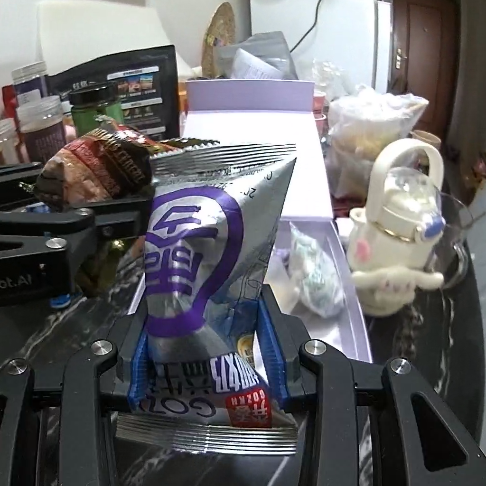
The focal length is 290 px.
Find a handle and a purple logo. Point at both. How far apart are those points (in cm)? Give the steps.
Handle: at (392, 152), depth ~ 21.8 cm
Purple logo: at (173, 246), depth ~ 8.7 cm
Offset in the image plane ~ 18.5 cm
Depth offset = 21.8 - 8.7 = 13.1 cm
Distance = sqrt(offset in the image plane**2 + depth offset**2) = sqrt(18.5**2 + 13.1**2) = 22.7 cm
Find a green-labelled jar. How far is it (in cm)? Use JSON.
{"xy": [99, 98], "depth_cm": 33.5}
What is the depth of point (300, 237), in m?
0.311
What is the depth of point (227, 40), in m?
0.718
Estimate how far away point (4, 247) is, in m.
0.078
